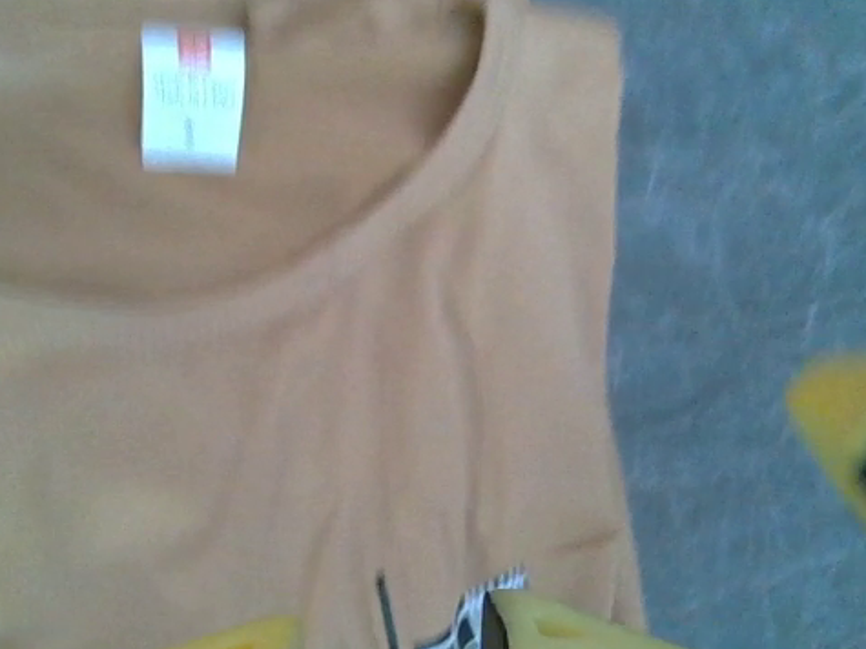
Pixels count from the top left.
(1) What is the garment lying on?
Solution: A mottled blue-grey surface
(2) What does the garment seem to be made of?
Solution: It seems to be made of a soft, thin knit fabric.
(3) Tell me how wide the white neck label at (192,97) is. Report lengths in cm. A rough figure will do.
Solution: 3
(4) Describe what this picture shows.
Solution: A slightly blurry close-up shows a light orange-tan garment with a wide rounded neckline and a white tag with a red patch, lying on a blue-grey surface with yellow gripper parts at the edges of the view.
